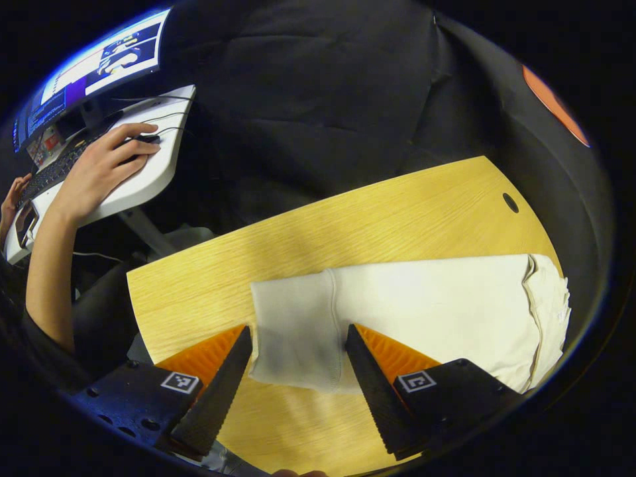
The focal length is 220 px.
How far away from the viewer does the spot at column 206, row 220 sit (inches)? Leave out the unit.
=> 40.0
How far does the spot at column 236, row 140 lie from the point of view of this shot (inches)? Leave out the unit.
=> 25.6
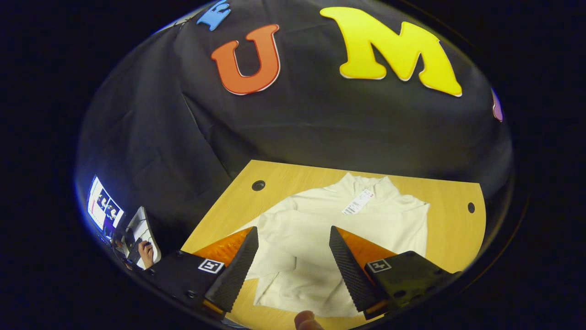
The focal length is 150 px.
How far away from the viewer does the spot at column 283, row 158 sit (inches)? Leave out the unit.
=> 25.0
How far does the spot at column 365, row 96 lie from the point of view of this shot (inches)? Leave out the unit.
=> 12.6
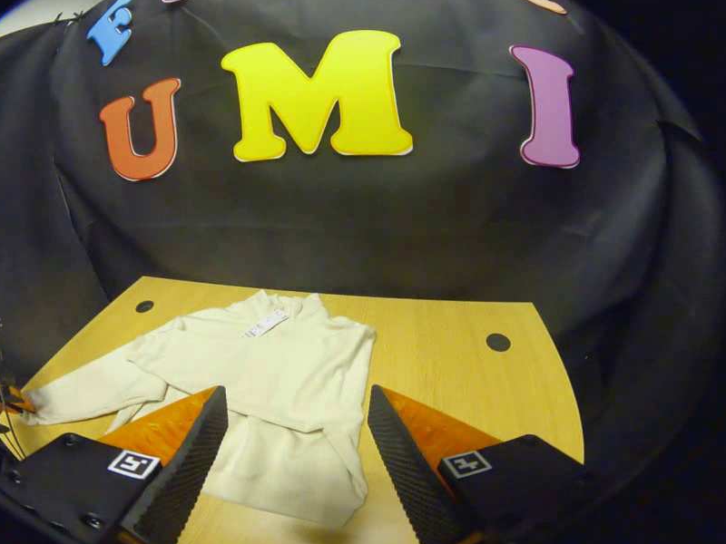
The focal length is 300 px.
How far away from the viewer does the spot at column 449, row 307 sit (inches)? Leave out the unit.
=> 26.8
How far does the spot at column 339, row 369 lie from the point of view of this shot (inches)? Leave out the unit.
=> 19.2
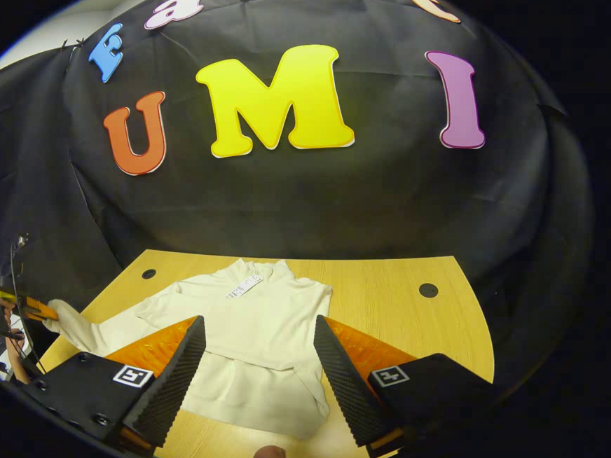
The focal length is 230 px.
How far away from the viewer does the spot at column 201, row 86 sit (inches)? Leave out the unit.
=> 17.1
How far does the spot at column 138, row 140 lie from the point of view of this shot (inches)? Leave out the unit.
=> 20.5
